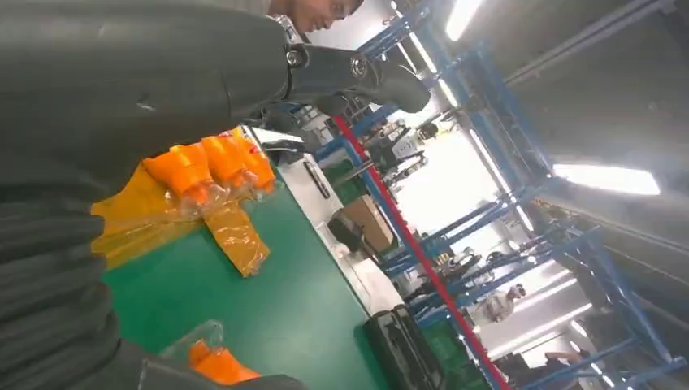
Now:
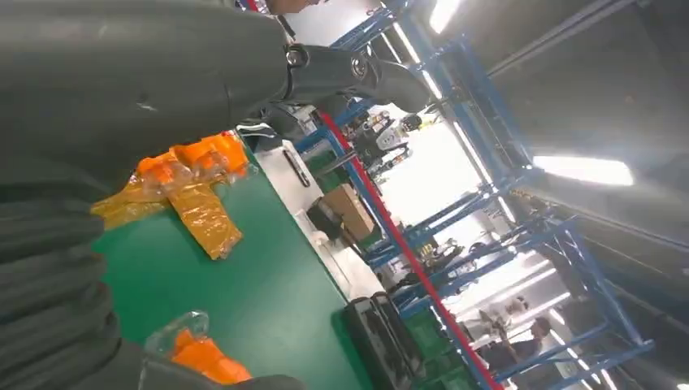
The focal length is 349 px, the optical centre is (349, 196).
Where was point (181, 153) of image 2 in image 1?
[215, 173]
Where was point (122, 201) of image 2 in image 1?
[161, 222]
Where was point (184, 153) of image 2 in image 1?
[216, 172]
